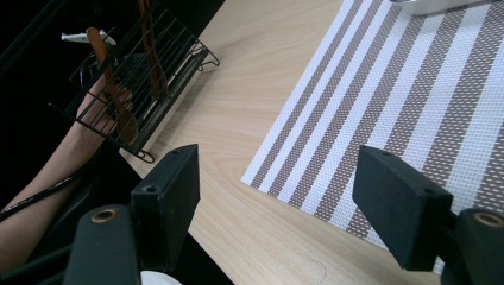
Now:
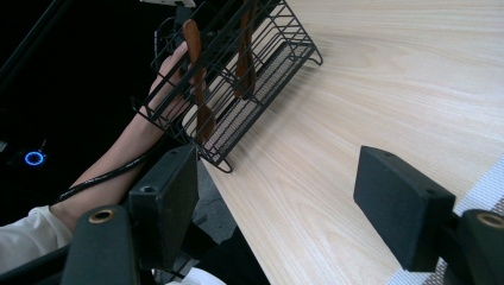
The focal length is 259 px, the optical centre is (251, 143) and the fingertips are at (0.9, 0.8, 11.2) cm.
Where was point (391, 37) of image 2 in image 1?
[259, 32]
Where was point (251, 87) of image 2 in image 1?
[162, 88]
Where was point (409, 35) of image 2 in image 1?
[268, 26]
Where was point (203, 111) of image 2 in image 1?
[124, 115]
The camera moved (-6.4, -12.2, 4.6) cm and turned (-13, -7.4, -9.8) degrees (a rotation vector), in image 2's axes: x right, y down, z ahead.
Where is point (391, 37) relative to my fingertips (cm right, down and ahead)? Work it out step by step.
In image 1: (259, 32)
Lens distortion: small
With the camera's turn undone = (259, 32) rotated by (13, 7.4, 9.8) degrees = (324, -43)
Disparity in y = -43 - 37 = -80 px
Pixels from centre = -43 - 143 = -186 px
Depth = (focal length · move down - pixels from centre · move ahead) / disparity = (259 · (-12.2) - (-186) · 4.6) / (-80) = (-3159.8 - (-855.6)) / (-80) = -2304.2 / (-80) = 28.8 cm
Right of the camera ≈ 15.8 cm
Down from the camera ≈ -11.9 cm
Offset = (right, down, depth) - fingertips = (15.8, -11.9, 28.8) - (0.9, 0.8, 11.2) = (14.9, -12.7, 17.6) cm
Is that point where the fingertips would close? no
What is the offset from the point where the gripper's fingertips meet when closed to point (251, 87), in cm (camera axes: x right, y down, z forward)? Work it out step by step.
In image 1: (162, 88)
Lens distortion: small
With the camera's turn undone = (162, 88) rotated by (13, 7.4, 9.8) degrees = (208, 13)
Disparity in y = 13 - 87 = -74 px
Pixels from centre = 13 - 143 = -130 px
Depth = (focal length · move down - pixels from centre · move ahead) / disparity = (259 · (-12.2) - (-130) · 4.6) / (-74) = (-3159.8 - (-598)) / (-74) = -2561.8 / (-74) = 34.6 cm
Right of the camera = (x - centre x) · depth / focal length = (251 - 251) · 34.6 / 259 = 0.0 cm
Down from the camera = (y - centre y) · depth / focal length = (87 - 143) · 34.6 / 259 = -7.5 cm
Offset = (right, down, depth) - fingertips = (0.0, -7.5, 34.6) - (0.9, 0.8, 11.2) = (-0.9, -8.3, 23.4) cm
Is that point where the fingertips would close? no
